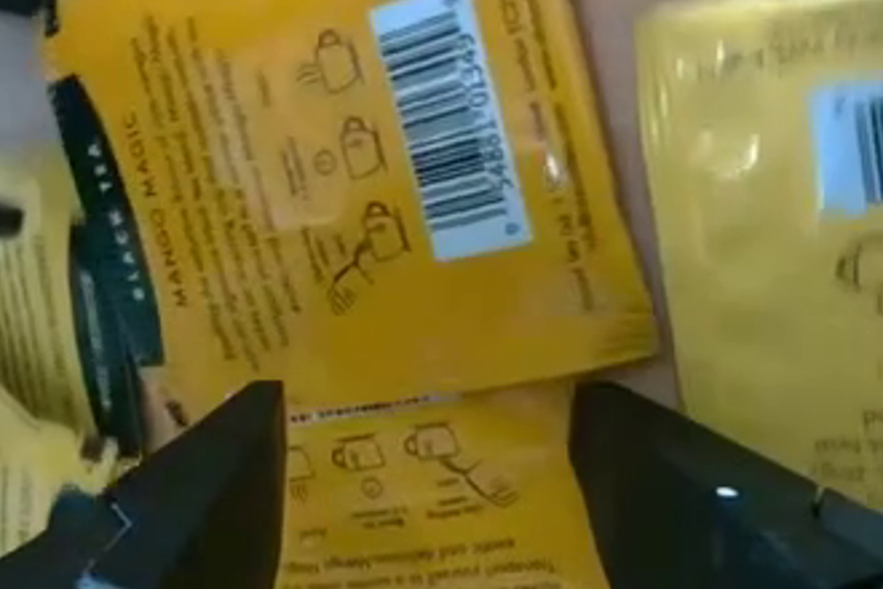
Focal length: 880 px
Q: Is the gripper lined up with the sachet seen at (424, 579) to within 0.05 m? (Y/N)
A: Y
